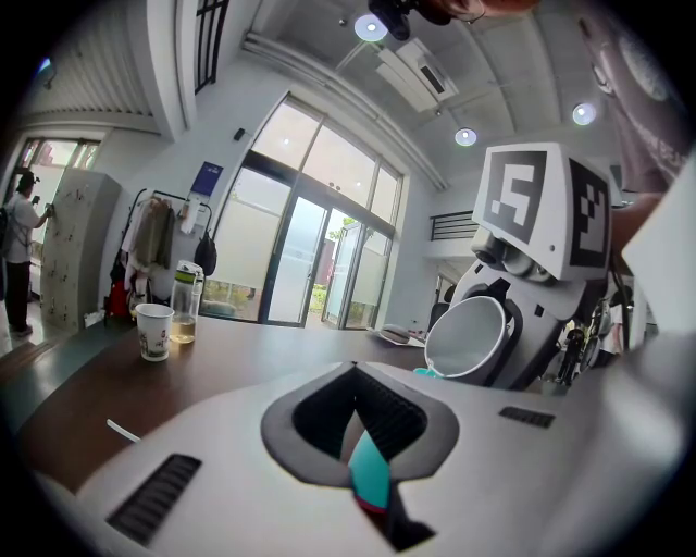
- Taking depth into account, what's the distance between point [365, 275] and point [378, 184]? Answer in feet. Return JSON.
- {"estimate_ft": 7.4}
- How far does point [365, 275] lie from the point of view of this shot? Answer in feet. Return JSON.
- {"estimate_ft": 11.8}
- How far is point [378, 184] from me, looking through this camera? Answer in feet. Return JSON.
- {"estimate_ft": 11.9}
